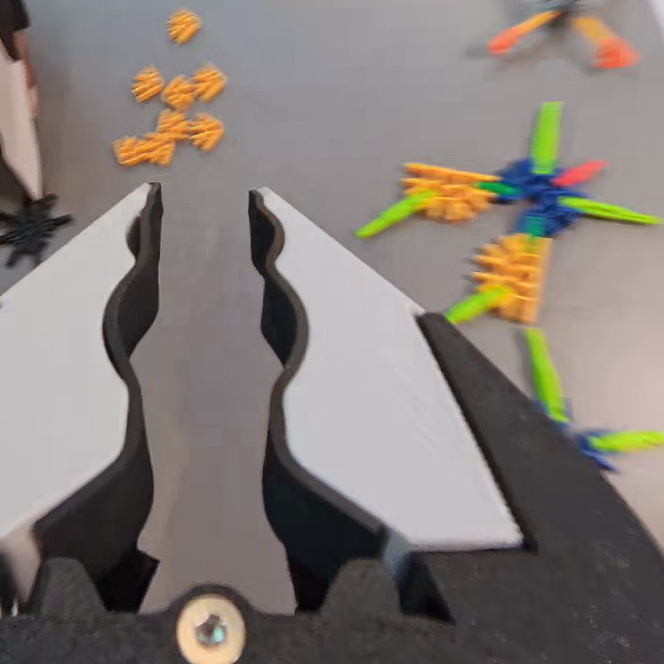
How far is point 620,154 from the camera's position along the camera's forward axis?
0.286 m

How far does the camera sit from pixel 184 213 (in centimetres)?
26.3

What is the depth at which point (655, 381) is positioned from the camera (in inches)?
10.61

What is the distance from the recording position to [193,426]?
248mm

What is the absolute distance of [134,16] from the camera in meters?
0.278

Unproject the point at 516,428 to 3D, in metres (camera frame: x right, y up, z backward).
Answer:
(0.022, -0.011, -0.085)

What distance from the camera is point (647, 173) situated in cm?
28.5

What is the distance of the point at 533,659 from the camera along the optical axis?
0.063m

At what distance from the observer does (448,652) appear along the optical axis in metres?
0.058

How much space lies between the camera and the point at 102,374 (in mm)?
80

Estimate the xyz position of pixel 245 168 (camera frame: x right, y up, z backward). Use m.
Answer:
(-0.044, 0.080, -0.270)
